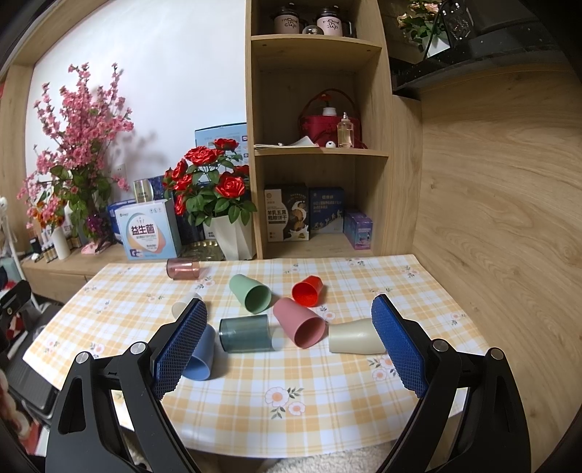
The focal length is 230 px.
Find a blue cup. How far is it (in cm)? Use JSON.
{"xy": [199, 368], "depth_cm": 33.1}
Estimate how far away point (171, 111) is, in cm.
84.4
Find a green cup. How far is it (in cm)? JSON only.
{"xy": [241, 286], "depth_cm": 50.2}
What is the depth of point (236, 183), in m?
0.591
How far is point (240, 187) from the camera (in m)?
0.591
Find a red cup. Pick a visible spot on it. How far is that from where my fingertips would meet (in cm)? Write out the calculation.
Where the fingertips would meet: at (289, 303), depth ~ 12.9 cm
Red cup: at (290, 316), depth ~ 40.3 cm
Ahead = object depth - fingertip depth = 40.3 - 12.9 = 27.4 cm
Right of the fingertips ~ 0.4 cm
Down from the fingertips ~ 10.2 cm
Distance = sqrt(ahead**2 + right**2 + down**2) = sqrt(27.4**2 + 0.4**2 + 10.2**2) = 29.2 cm
